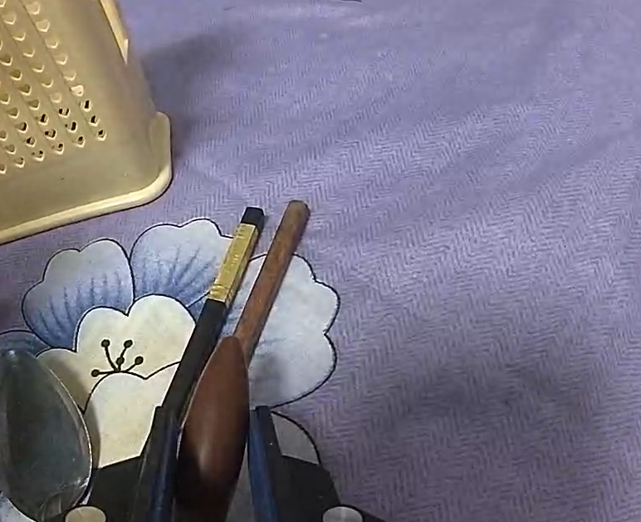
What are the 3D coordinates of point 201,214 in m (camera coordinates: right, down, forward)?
(-0.045, -0.018, 0.191)

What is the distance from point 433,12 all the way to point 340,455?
0.245 metres

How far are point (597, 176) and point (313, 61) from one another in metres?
0.148

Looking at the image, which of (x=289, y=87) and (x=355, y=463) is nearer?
(x=355, y=463)

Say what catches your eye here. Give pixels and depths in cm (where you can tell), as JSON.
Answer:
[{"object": "utensil", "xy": [211, 416], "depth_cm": 10.9}, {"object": "brown chopstick", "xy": [272, 267], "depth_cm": 16.8}, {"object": "metal spoon", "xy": [40, 434], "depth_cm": 13.5}, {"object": "gold band", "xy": [220, 284]}]

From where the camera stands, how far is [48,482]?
12.8cm

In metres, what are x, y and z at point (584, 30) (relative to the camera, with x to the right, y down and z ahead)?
(0.151, -0.125, 0.234)

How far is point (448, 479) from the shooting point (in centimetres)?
12.3

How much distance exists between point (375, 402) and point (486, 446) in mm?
34

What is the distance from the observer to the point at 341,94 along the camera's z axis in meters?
0.227

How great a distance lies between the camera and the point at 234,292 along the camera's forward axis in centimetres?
16.7

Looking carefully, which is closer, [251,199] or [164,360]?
[164,360]

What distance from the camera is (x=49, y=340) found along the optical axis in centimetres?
16.2

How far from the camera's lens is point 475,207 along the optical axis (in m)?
0.176

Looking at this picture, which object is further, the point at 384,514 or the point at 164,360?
the point at 164,360

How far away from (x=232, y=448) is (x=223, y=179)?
0.400 ft

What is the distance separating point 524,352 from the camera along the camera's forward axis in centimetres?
14.1

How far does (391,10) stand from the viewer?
27.6 centimetres
